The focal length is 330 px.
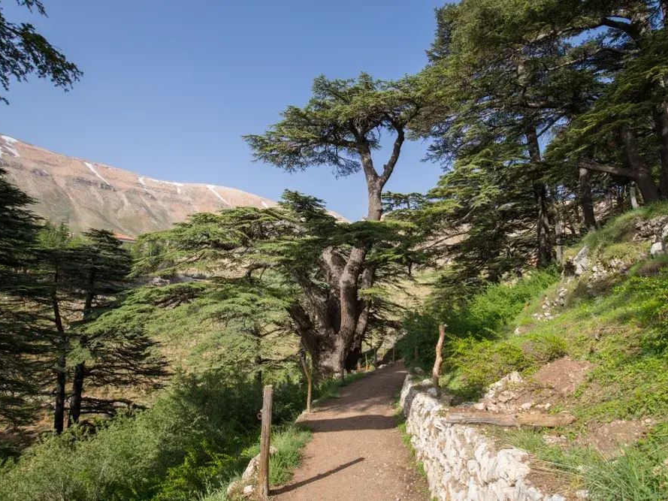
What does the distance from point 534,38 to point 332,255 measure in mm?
10864

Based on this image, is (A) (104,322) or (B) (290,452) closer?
(B) (290,452)

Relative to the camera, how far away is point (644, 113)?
779cm

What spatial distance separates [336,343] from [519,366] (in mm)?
10188

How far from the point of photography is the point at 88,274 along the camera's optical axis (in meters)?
15.4

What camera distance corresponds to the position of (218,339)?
40.0ft

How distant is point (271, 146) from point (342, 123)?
127 inches

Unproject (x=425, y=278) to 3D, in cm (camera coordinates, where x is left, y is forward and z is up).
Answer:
(-502, 1799, -152)

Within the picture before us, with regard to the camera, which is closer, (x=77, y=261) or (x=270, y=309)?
(x=270, y=309)

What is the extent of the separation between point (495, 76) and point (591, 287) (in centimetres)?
707

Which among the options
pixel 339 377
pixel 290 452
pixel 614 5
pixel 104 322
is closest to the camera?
pixel 290 452

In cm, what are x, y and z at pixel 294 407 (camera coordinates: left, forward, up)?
(136, 1142, -540)

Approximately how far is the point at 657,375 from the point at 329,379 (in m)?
12.2

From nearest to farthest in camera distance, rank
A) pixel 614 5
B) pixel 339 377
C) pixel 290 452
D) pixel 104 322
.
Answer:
pixel 290 452, pixel 614 5, pixel 104 322, pixel 339 377

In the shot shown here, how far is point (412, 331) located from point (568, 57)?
10.6m

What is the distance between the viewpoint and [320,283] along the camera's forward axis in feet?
55.9

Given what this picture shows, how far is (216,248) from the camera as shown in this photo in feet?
43.6

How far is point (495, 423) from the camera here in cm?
426

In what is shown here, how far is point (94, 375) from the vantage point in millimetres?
15626

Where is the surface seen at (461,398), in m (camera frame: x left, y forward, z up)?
(-2.46, 6.30, -2.84)

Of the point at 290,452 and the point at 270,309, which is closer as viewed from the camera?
the point at 290,452

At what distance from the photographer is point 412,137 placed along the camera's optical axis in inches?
601

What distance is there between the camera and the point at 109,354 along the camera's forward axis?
15.6 m
